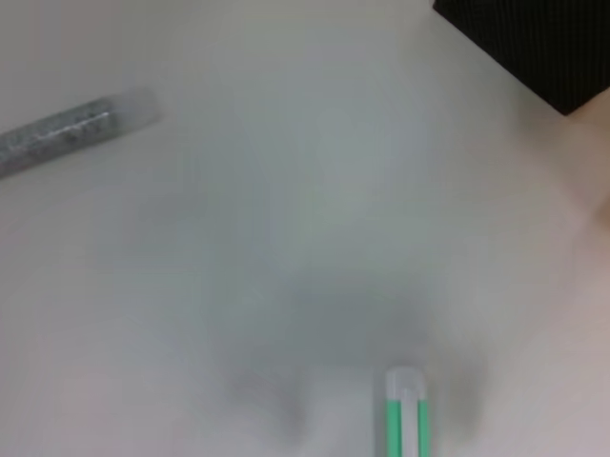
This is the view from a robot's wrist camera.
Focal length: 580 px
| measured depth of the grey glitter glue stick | 22.7 cm |
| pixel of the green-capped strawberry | no green-capped strawberry in this image |
